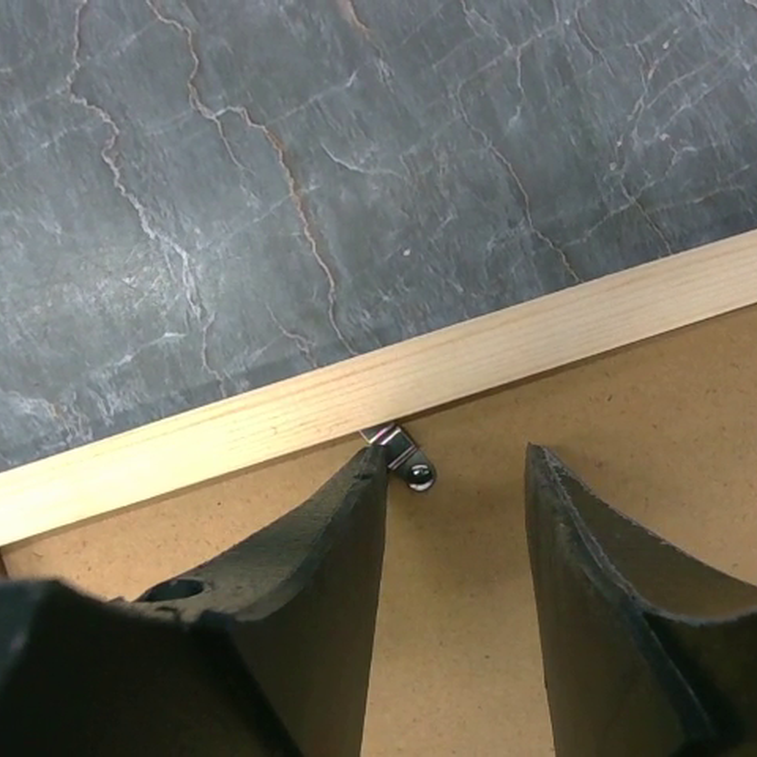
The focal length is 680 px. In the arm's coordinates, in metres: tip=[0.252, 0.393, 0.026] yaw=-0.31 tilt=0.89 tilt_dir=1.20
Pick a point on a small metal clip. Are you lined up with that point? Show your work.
Small metal clip: at (412, 466)
Going straight down, the gripper lands at: (452, 452)
Gap right in the image ≈ -0.010 m
Gap up in the image ≈ -0.003 m
Image right, in the arm's axes = (cos(yaw), sin(yaw)) = (cos(-0.31), sin(-0.31)) = (0.952, -0.305)
Image up, in the arm's axes = (-sin(yaw), cos(yaw)) = (0.305, 0.952)
Move = gap right × image right + gap up × image up = -0.010 × (0.952, -0.305) + (-0.003) × (0.305, 0.952) = (-0.010, 0.000) m
New position = tip + move = (0.252, 0.393) + (-0.010, 0.000) = (0.242, 0.393) m
Distance to move = √((-0.010)² + 0.000²) = 0.010 m
Lined up (within 0.02 m)? 0.010 < 0.02, so yes
